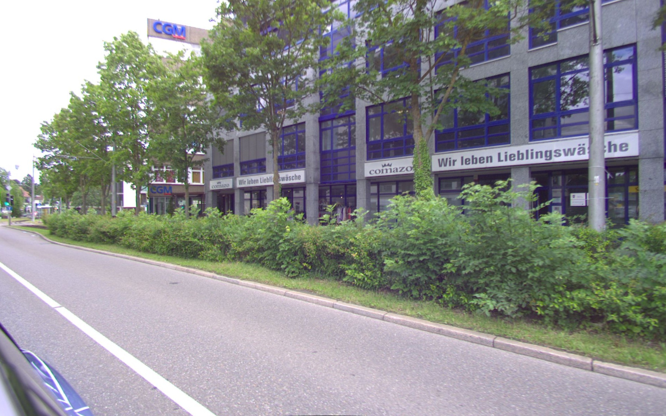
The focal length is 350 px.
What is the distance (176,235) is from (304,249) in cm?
507

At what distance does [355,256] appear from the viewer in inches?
248

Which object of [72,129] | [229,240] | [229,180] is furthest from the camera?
[72,129]

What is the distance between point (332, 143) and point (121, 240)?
11818 mm

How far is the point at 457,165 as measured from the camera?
14626 millimetres

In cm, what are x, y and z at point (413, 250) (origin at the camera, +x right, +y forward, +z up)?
(136, 549, -67)

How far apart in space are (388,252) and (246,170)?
20.7 meters

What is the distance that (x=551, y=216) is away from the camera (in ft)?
14.7

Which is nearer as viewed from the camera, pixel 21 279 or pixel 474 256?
pixel 474 256

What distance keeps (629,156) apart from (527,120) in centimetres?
334

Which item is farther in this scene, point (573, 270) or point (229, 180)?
point (229, 180)

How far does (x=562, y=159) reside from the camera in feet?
40.1

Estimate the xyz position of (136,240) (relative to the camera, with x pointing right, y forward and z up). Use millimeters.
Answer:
(-6954, 12591, -1203)

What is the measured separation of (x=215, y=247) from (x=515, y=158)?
1126 centimetres

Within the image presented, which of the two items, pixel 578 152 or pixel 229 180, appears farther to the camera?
pixel 229 180

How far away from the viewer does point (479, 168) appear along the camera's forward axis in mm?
14192

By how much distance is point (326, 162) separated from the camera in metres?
20.5

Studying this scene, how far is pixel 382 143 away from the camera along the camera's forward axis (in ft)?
57.3

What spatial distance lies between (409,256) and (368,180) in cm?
1279

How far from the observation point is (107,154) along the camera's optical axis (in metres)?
31.6

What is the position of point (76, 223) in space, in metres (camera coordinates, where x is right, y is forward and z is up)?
(-12.97, 17.84, -0.83)

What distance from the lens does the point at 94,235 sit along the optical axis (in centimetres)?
1526

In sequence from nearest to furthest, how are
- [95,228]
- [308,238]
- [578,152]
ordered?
1. [308,238]
2. [578,152]
3. [95,228]
